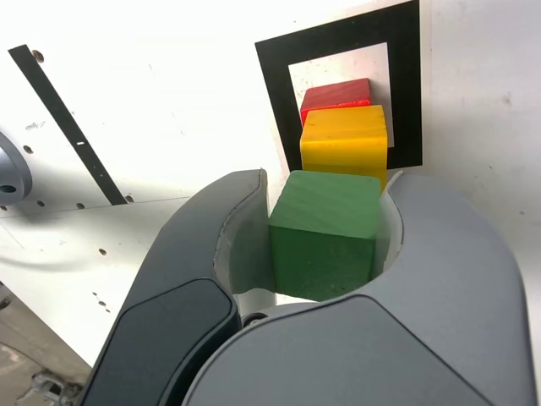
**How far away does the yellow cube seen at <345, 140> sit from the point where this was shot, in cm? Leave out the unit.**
15.5

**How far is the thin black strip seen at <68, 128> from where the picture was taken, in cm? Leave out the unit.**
28.3

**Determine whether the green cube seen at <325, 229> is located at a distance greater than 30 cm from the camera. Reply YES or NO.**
NO

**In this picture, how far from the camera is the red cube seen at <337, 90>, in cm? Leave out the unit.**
20.3

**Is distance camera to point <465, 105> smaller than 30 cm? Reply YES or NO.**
YES

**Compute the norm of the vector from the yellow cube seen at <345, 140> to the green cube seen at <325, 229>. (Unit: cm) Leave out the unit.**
5.8

